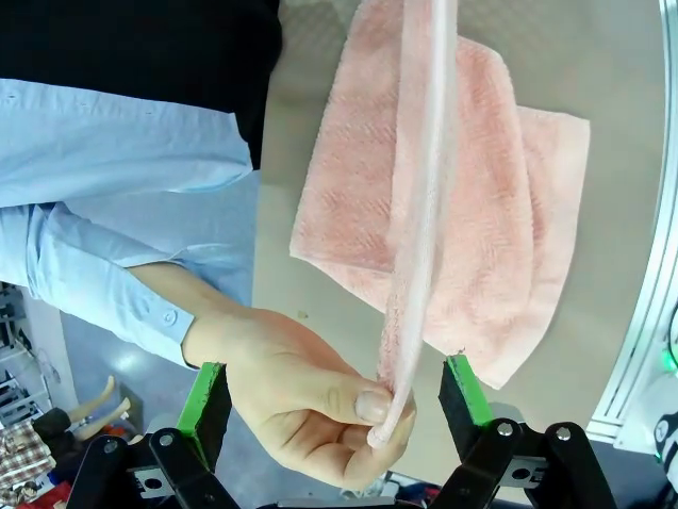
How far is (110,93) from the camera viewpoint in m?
0.37

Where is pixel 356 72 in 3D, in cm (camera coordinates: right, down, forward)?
(2.5, -26.2, 51.6)

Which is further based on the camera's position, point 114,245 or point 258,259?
point 258,259

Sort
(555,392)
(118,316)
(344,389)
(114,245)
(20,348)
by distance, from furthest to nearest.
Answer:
(20,348), (555,392), (114,245), (118,316), (344,389)

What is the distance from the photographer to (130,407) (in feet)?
8.05

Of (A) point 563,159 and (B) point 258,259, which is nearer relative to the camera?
(A) point 563,159

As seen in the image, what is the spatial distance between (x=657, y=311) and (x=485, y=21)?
562mm

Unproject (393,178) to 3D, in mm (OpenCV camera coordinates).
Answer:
(75, -105, 524)

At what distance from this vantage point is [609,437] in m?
0.58

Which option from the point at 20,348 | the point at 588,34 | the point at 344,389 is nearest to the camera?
the point at 344,389

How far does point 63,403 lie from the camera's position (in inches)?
122.19

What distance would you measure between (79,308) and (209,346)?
17.8cm

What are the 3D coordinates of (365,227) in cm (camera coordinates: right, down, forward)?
(3.8, -3.9, 55.4)

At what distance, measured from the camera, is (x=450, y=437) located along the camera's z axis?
0.56 m

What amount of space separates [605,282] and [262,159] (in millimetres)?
548

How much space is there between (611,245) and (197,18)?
623mm

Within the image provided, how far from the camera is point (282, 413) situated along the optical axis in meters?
0.17

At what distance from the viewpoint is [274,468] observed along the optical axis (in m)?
1.93

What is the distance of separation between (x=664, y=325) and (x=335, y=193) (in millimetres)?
634

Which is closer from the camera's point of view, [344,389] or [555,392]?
[344,389]

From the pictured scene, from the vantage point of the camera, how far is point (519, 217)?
449mm

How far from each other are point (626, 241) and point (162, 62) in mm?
644

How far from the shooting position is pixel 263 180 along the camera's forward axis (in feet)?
1.99
